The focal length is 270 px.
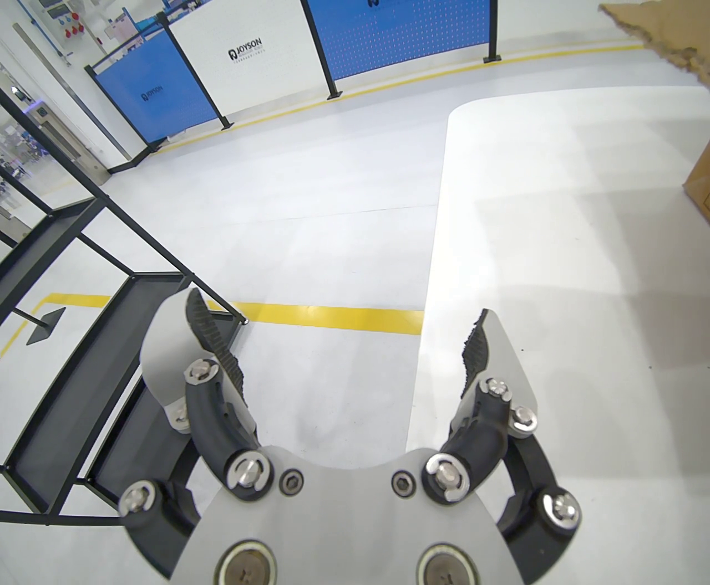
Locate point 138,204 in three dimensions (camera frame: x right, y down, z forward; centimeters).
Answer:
(-189.6, -86.5, 236.5)

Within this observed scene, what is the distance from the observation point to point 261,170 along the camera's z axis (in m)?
1.979

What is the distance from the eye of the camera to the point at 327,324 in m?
1.054

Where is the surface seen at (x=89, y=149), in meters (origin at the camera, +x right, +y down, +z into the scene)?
(-3.270, -1.907, 3.148)

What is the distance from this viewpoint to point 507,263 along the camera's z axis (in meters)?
0.236

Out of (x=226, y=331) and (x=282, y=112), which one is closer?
(x=226, y=331)

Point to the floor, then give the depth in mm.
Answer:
(338, 313), 1067 mm

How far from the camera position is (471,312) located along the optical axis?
8.92 inches

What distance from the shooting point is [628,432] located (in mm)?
161

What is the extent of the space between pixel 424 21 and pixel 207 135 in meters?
2.436

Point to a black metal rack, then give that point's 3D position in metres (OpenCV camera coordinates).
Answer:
(111, 351), at (-0.743, 0.170, 0.813)

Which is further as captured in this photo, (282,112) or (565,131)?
(282,112)

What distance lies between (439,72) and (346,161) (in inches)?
53.35

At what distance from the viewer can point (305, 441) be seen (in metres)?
0.832

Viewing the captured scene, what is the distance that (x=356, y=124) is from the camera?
1.980m

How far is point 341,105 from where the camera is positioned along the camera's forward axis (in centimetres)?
228.9

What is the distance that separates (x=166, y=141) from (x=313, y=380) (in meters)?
3.981

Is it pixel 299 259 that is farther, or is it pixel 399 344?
pixel 299 259

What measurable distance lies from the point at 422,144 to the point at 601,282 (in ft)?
5.403
